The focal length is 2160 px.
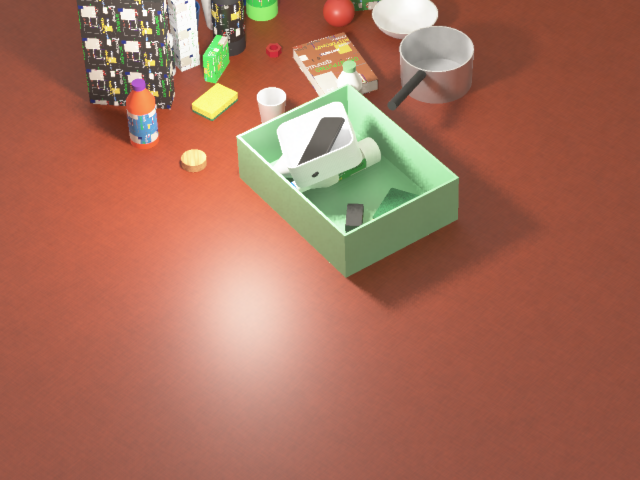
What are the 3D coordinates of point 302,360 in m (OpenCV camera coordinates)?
(-0.035, 0.244, 4.378)

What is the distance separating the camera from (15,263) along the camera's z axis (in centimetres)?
461.0

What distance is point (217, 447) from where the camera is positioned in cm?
421.4

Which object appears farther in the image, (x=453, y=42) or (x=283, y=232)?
(x=453, y=42)

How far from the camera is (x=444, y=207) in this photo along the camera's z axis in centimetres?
461.8

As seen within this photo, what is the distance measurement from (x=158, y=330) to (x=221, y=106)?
699 mm

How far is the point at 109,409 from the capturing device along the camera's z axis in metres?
4.296

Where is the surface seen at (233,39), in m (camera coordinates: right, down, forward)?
(-0.203, -0.470, 5.074)

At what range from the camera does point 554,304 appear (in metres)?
4.474

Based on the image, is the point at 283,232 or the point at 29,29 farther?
the point at 29,29

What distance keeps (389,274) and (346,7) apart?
85.5 centimetres

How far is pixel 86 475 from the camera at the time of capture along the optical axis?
13.687ft

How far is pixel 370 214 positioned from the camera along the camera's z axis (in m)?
4.686

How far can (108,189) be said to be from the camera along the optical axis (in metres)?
4.774

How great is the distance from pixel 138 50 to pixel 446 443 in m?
1.239

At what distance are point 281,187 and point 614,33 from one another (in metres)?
1.001
